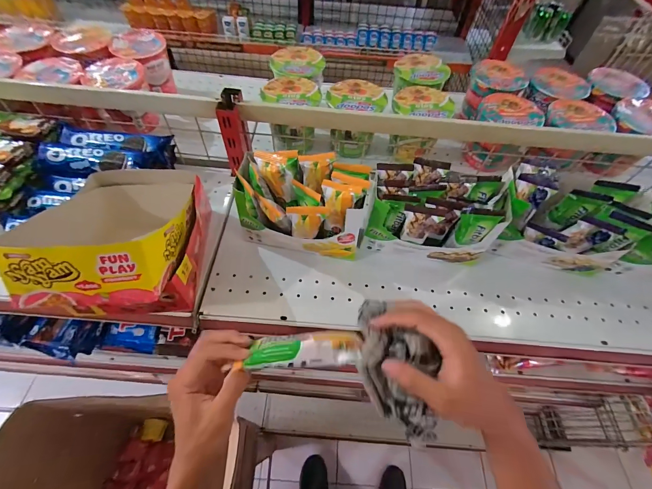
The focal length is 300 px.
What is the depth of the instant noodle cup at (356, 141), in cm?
59.2
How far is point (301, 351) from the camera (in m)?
0.31
